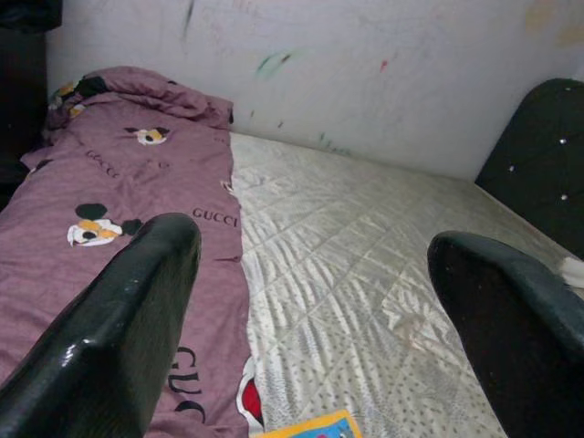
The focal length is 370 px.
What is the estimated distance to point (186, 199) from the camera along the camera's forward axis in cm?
85.6

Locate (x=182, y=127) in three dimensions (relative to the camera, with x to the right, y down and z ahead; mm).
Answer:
(-365, -293, 1191)

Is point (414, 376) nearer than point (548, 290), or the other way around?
point (548, 290)

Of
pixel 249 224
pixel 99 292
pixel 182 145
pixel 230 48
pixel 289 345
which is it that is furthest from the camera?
pixel 230 48

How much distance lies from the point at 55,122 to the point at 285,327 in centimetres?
104.1

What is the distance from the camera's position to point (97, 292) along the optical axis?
63mm

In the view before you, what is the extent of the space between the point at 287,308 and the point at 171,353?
618mm

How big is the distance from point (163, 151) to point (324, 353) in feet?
2.337

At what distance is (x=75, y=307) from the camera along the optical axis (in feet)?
0.199

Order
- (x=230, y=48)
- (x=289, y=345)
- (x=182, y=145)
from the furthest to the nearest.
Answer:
(x=230, y=48) → (x=182, y=145) → (x=289, y=345)

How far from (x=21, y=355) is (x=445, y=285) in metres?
0.527

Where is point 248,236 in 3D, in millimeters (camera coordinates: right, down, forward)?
(-106, 43, 849)

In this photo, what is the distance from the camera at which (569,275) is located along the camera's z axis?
1.116 meters

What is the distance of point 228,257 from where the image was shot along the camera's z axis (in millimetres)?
735

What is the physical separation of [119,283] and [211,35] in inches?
54.08

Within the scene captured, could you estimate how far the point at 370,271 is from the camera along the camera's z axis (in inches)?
34.62

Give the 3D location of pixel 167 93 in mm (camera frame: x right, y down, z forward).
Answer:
(-426, -416, 1230)

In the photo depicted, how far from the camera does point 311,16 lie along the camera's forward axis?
1.304 meters

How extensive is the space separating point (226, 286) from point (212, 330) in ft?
0.354

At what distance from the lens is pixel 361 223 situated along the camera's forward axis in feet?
3.568

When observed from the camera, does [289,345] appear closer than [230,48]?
Yes

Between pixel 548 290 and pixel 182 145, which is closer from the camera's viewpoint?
pixel 548 290

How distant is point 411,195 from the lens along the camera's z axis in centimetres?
143.3
